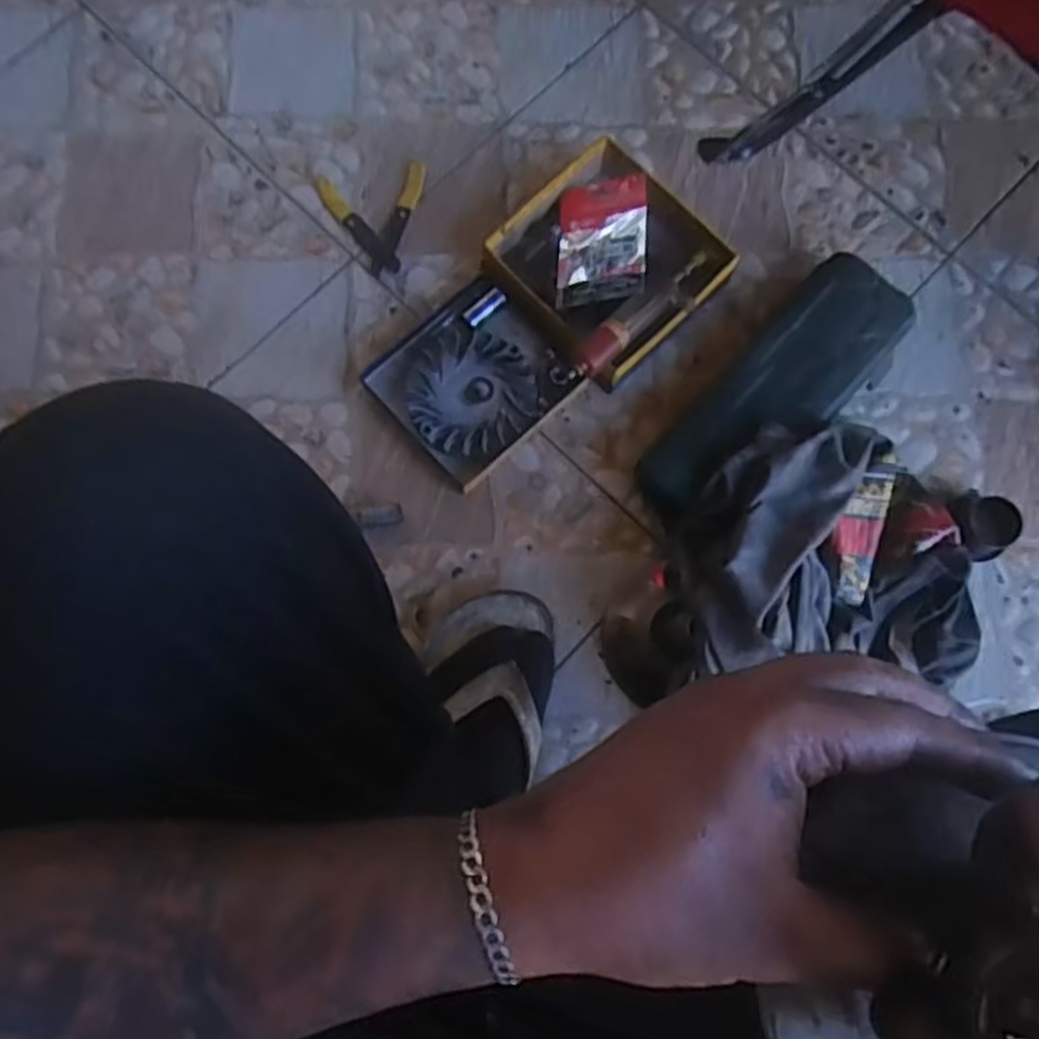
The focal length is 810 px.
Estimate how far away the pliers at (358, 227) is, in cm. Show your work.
Edges: (314, 176), (395, 274)
True span parallel to the image plane ≈ 12.2 cm
Apparent span = √((395 - 314)² + (274 - 176)²) = 127 px
Depth = focal length × true span / apparent span = 810 × 12.2 / 127 = 77.8 cm
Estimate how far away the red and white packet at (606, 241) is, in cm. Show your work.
Edges: (600, 180), (599, 303)
True span parallel to the image plane ≈ 11.0 cm
Apparent span = √((600 - 599)² + (303 - 180)²) = 123 px
Depth = focal length × true span / apparent span = 810 × 11.0 / 123 = 72.4 cm
